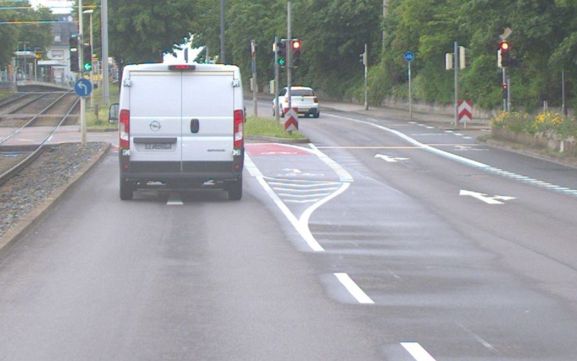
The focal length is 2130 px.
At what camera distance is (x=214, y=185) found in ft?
113

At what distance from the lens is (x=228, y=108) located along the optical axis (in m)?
33.7

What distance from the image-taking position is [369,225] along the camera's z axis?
28366 millimetres

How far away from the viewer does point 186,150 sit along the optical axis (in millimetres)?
33520

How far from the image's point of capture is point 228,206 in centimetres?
3284

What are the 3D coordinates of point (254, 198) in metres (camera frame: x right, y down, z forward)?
(-0.54, 0.28, 34.14)

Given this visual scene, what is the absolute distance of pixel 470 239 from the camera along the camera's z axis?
1016 inches

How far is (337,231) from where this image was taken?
27.5 meters

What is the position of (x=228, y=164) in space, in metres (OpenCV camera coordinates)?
(-0.95, -0.26, 33.68)

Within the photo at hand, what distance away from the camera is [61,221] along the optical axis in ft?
94.5

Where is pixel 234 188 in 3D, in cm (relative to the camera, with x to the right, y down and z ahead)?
(-88, 14, 3462)

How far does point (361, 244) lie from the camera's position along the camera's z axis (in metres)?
24.8
